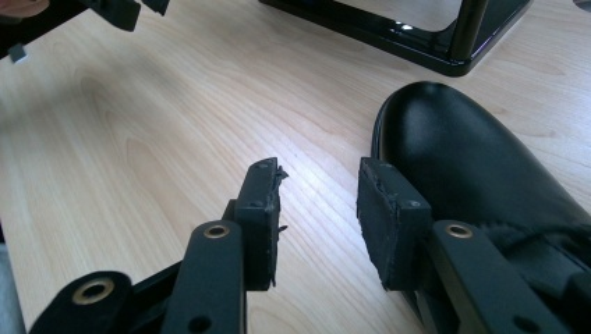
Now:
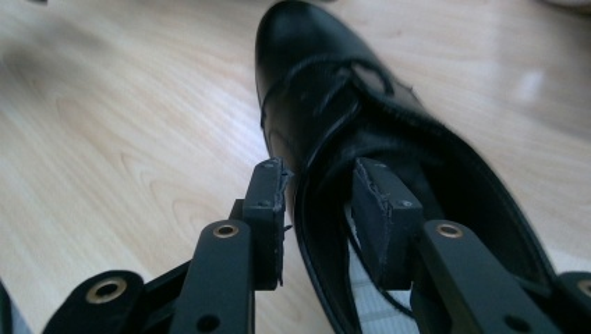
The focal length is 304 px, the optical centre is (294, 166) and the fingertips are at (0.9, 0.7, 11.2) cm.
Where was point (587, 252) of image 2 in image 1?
out of view
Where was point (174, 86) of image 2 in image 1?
[261, 151]
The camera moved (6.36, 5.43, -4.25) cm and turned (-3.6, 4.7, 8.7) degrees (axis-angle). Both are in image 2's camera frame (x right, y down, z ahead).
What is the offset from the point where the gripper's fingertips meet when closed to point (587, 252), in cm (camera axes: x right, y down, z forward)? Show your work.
Same point in image 1: out of view, so can't triangulate
Estimated depth ≈ 16.4 cm
Right of the camera = (x - centre x) * depth / focal length = (587 - 294) * 16.4 / 304 = 15.8 cm
Down from the camera = (y - centre y) * depth / focal length = (252 - 166) * 16.4 / 304 = 4.6 cm
Offset = (right, down, depth) - fingertips = (15.8, 4.6, 16.4) - (0.9, 0.7, 11.2) = (14.9, 3.9, 5.2) cm
Would the fingertips close on that exact spot? no
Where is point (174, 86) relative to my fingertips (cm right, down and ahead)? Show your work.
Same point in image 1: (261, 151)
Lens distortion: small
Without the rotation = (261, 151) rotated by (3.6, -4.7, -8.7) degrees = (232, 139)
Parallax in x = 232 - 174 = 58 px
Pixels from centre = 232 - 294 = -62 px
Depth = (focal length * move right - pixels from centre * move ahead) / parallax = (304 * 6.36 - (-62) * (-4.25)) / 58 = (1933.44 - 263.5) / 58 = 1669.94 / 58 = 28.8 cm
Right of the camera = (x - centre x) * depth / focal length = (174 - 294) * 28.8 / 304 = -11.4 cm
Down from the camera = (y - centre y) * depth / focal length = (86 - 166) * 28.8 / 304 = -7.6 cm
Offset = (right, down, depth) - fingertips = (-11.4, -7.6, 28.8) - (0.9, 0.7, 11.2) = (-12.3, -8.3, 17.6) cm
Would the fingertips close on that exact spot? no
